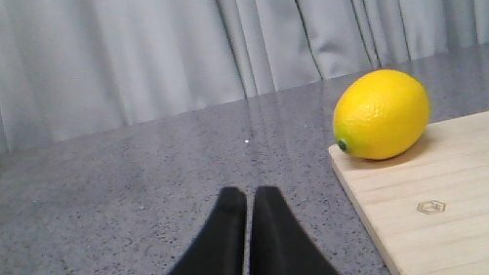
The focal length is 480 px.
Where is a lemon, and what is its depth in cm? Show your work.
Position in the image: (383, 110)
Endpoints: (335, 109), (427, 119)
Size in the image = sqrt((427 - 335)^2 + (119 - 109)^2) = 93 px
Physical size: about 7.1 cm
Distance from the camera = focal length * physical size / size in the image = 480 * 7.1 / 93 = 36.6 cm
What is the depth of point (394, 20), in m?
0.76
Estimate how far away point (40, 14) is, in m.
0.70
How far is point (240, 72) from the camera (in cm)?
76.3
